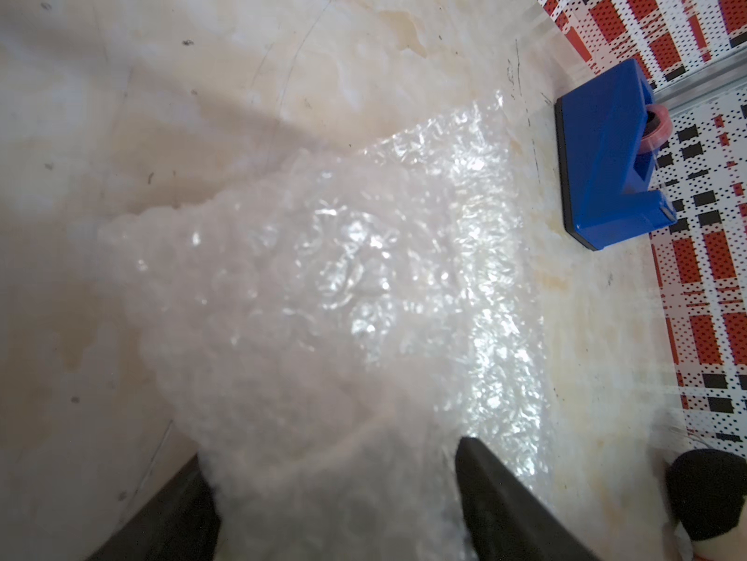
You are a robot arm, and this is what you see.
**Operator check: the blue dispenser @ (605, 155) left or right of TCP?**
From what I can see, right.

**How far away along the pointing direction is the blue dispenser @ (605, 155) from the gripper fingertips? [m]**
0.240 m along the approach axis.

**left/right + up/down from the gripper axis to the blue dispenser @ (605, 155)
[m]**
It's 0.242 m to the right and 0.052 m up.

